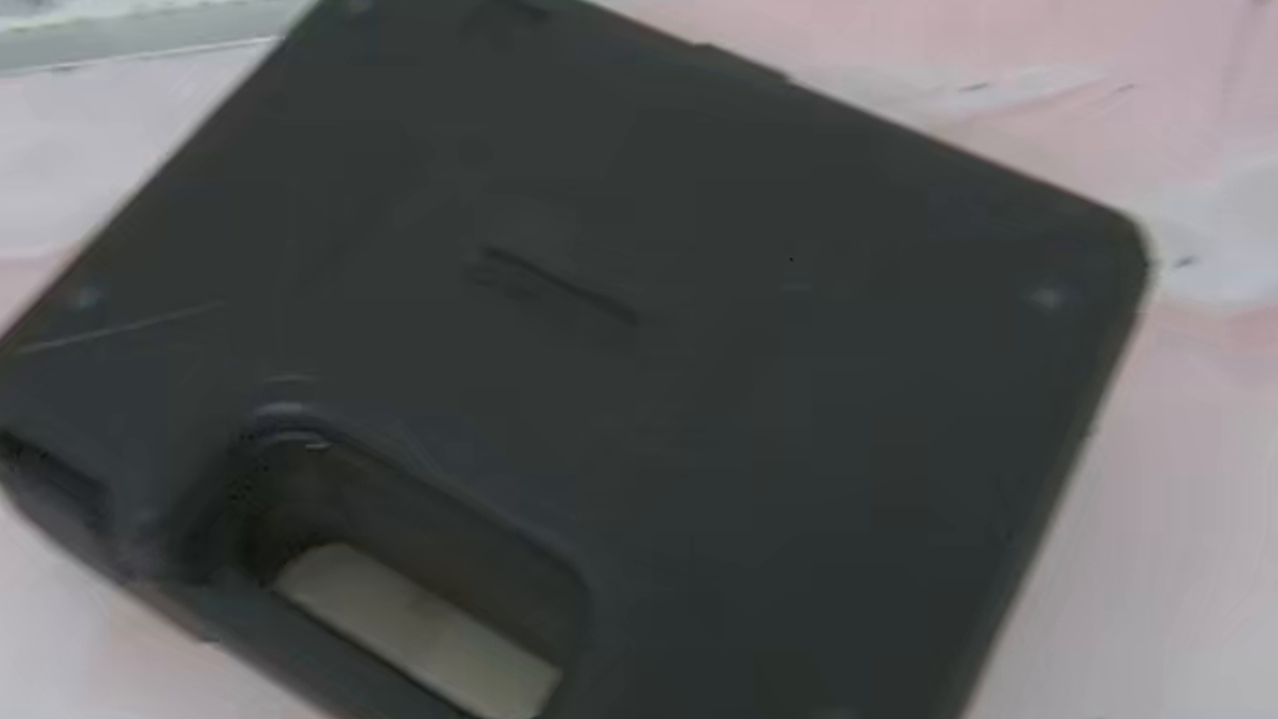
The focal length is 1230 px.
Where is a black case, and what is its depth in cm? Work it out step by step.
Location: (534, 308)
Edges: (103, 230), (993, 632)
Size in pixels = √((993 - 103)² + (632 - 230)²) = 977 px
True size ≈ 22.4 cm
Depth = focal length · true size / size in pixels = 1230 · 22.4 / 977 = 28.2 cm
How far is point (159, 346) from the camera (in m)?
0.285
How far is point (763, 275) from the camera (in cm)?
28.5
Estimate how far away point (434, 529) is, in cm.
27.8
